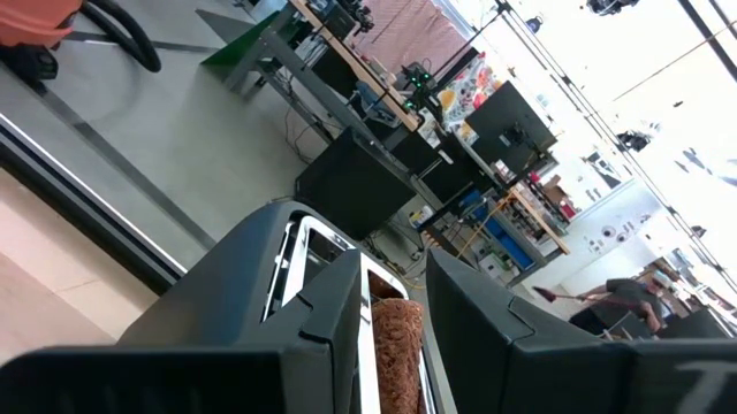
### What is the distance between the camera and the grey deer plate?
This image doesn't seem to have a grey deer plate in it.

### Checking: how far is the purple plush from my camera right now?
I don't see the purple plush anywhere in the frame.

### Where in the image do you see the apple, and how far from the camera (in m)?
I'd need a view that shows the apple, and this one doesn't.

### Give a pixel on a toast slice, and its distance along the optical axis in m.
393,344, 0.2 meters

